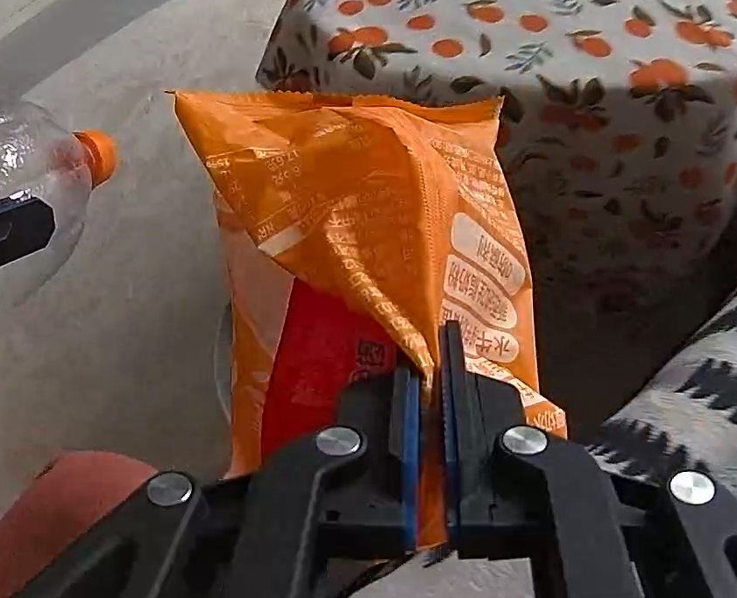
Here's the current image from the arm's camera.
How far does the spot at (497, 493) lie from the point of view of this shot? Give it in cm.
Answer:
About 7.7 cm
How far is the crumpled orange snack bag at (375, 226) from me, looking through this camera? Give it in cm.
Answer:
About 12.2 cm
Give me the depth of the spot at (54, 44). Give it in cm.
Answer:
About 121.8 cm
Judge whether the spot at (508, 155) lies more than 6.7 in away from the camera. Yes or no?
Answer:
Yes
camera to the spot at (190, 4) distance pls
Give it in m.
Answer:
About 1.136 m
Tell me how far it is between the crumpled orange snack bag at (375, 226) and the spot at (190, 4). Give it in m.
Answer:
About 1.308 m
